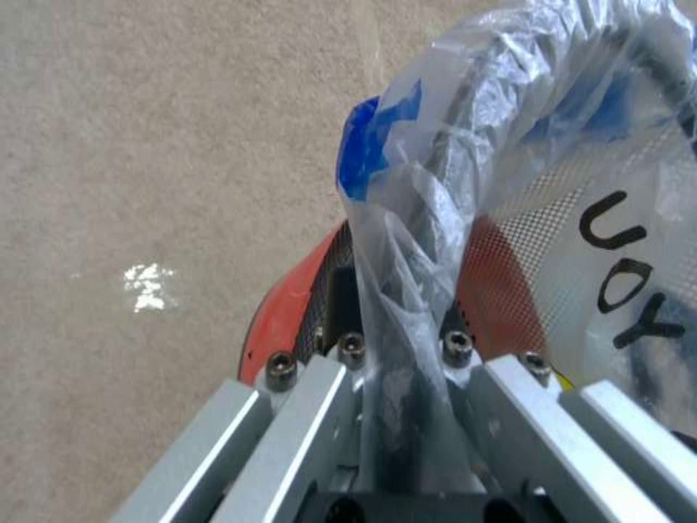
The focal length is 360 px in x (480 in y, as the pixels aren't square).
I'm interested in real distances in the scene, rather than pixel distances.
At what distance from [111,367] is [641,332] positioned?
1.477ft

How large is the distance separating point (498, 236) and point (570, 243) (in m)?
0.034

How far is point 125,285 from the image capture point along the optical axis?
0.396 meters

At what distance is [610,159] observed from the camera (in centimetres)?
15.3

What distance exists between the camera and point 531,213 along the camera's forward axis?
6.90 inches

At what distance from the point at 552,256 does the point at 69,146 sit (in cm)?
50.1

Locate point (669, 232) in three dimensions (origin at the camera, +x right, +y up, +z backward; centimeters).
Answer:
(14.2, 0.8, -15.6)

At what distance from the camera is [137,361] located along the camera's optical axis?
383 mm

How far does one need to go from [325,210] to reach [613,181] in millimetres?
364

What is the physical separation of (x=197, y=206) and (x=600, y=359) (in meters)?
0.419

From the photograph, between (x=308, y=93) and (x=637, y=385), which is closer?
(x=637, y=385)

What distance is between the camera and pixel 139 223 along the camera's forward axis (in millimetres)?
416

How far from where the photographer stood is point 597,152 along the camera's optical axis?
151 mm

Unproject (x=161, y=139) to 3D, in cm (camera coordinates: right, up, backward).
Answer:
(-23.6, 11.3, -44.7)

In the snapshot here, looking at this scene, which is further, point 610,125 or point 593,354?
point 593,354

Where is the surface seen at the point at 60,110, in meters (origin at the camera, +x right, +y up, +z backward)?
(-0.343, 0.132, -0.419)

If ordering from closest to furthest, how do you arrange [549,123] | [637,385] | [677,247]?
[549,123]
[677,247]
[637,385]

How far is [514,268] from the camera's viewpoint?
0.631ft

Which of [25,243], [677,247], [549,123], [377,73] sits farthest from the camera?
[377,73]

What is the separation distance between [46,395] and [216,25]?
1.328ft

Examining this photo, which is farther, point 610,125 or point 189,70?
point 189,70

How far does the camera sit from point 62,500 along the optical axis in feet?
1.121

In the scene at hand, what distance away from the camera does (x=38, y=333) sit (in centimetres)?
36.4
